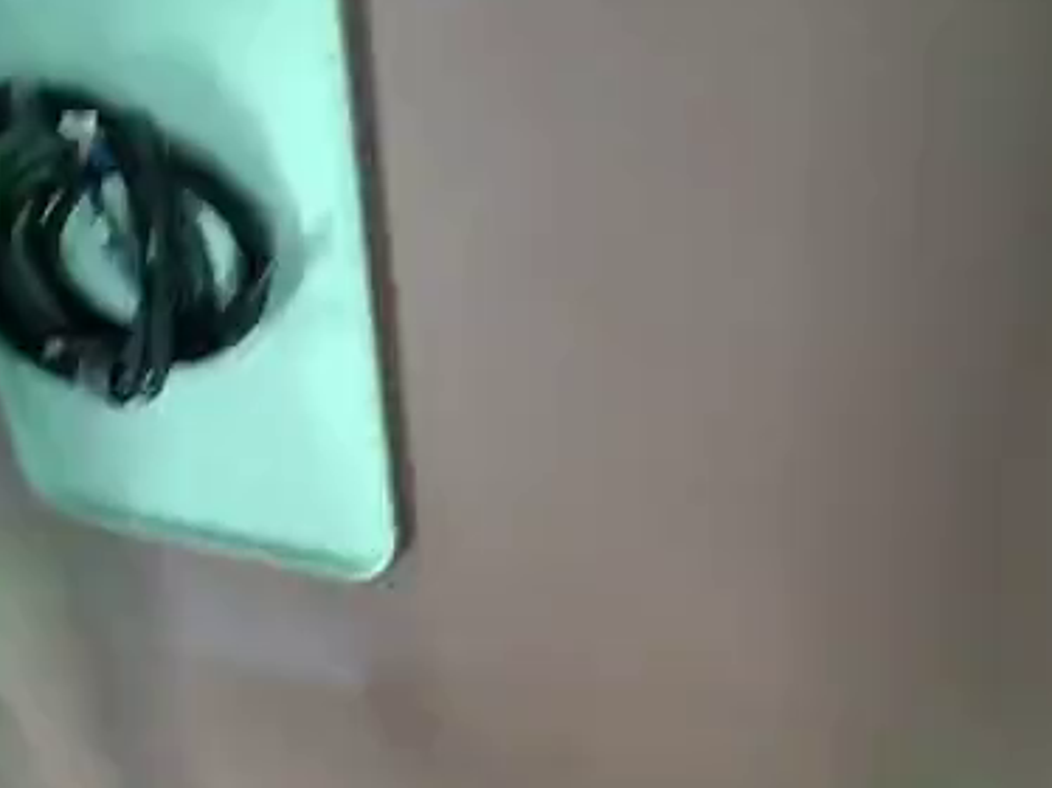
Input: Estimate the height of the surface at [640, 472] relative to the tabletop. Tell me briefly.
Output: Its height is 0.0 inches.
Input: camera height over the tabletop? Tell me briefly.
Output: It's 17.5 inches up.
